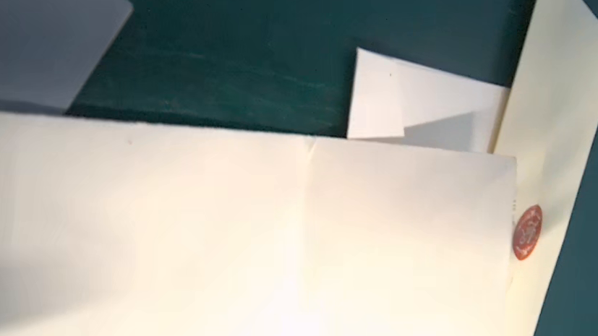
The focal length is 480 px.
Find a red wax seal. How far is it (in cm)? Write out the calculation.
Pixel: (528, 226)
Endpoints: (518, 258), (536, 205)
Size in pixels = √((536 - 518)² + (258 - 205)²) = 56 px
Physical size ≈ 3.0 cm
Depth = focal length × physical size / size in pixels = 480 × 3.0 / 56 = 25.7 cm
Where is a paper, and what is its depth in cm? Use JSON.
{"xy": [235, 298], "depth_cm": 16.0}
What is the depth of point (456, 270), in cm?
23.8
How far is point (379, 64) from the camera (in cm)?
17.2
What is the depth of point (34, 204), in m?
0.12
